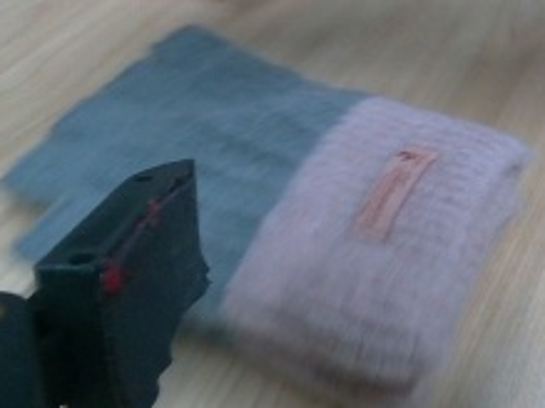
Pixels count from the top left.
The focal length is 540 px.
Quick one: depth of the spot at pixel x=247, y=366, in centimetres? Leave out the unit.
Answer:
14.7
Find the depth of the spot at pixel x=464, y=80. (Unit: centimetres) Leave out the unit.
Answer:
20.8
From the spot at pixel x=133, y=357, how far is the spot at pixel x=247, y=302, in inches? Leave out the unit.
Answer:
2.4
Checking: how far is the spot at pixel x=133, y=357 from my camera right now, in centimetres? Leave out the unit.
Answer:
7.8
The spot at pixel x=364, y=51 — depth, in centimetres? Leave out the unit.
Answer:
22.9
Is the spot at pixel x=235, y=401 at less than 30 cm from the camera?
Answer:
Yes.
